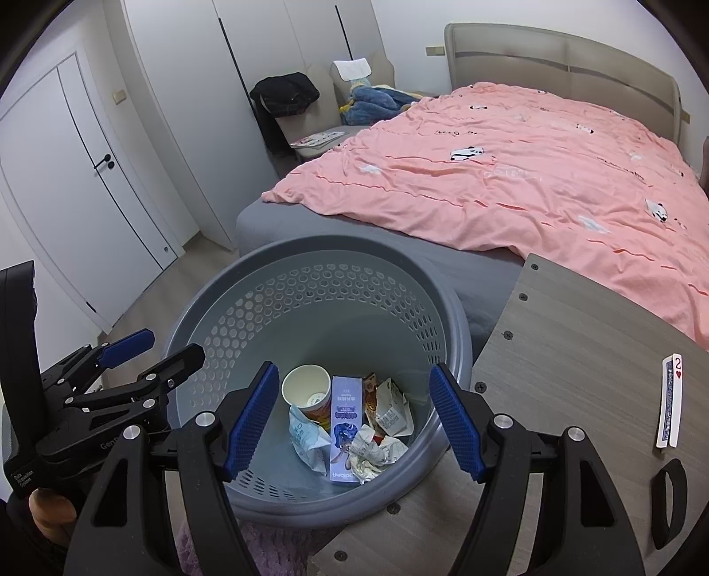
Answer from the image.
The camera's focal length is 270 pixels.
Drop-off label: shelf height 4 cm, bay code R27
How far back from the lens is the blue box @ (344, 426)? Answer in centimeters.
33.9 cm
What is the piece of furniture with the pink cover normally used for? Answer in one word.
Sleeping
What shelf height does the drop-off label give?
4 cm
What's farther from the viewpoint: the paper cup @ (306, 386) or the pale wrapper @ (306, 434)?
the paper cup
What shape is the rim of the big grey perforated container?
Round
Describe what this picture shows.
Black gripper arms with blue pads reach around a grey perforated basket holding a cup, a box and crumpled wrappers, with a wooden surface and a pink-covered bed nearby.
What is the true 3D distance from the paper cup @ (306, 386) to the grey perforated basket @ (310, 246)? Answer in centimeters.
20.0 cm
Is the distance from the camera to the wooden tabletop @ (576, 355) smaller than the distance from the camera to point (438, 250)?
yes
